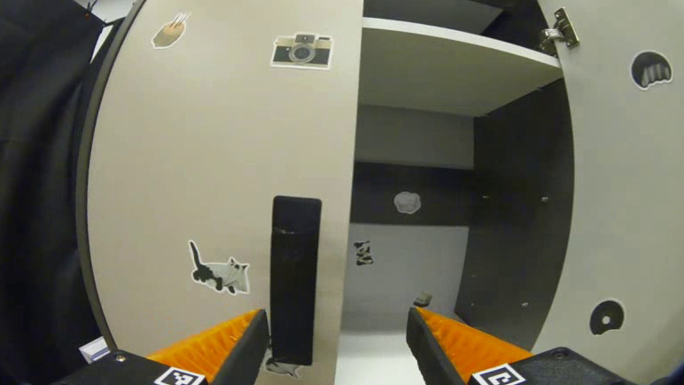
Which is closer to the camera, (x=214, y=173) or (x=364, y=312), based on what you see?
(x=214, y=173)

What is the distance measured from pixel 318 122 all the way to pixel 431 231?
1.298ft

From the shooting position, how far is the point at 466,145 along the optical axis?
0.510 m

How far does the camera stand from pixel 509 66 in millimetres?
250

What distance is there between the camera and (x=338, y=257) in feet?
0.669

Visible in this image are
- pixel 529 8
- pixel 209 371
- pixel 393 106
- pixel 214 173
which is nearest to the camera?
pixel 209 371

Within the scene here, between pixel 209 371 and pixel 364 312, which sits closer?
pixel 209 371

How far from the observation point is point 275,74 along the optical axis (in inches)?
7.99

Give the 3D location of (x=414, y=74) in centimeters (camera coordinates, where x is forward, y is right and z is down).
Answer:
(32.4, 9.3, -16.9)

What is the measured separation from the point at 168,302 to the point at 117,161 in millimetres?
151

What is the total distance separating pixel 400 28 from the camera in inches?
8.65

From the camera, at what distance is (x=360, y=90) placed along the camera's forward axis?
0.402 meters

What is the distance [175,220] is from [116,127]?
0.392 feet

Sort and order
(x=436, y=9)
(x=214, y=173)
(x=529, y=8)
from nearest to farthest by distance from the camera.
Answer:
(x=214, y=173), (x=529, y=8), (x=436, y=9)

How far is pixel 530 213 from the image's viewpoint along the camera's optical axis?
31.9 centimetres

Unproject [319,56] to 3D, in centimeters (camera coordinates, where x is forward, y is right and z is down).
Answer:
(20.4, -1.8, -12.4)

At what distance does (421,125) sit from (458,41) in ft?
0.943

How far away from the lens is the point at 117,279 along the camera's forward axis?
0.652ft

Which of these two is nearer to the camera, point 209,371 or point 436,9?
point 209,371

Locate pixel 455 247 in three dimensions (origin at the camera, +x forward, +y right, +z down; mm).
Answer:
(524, 226, 128)

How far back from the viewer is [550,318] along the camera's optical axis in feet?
0.732

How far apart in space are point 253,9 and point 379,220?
0.426 meters

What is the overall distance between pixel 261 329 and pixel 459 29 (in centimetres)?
55.7
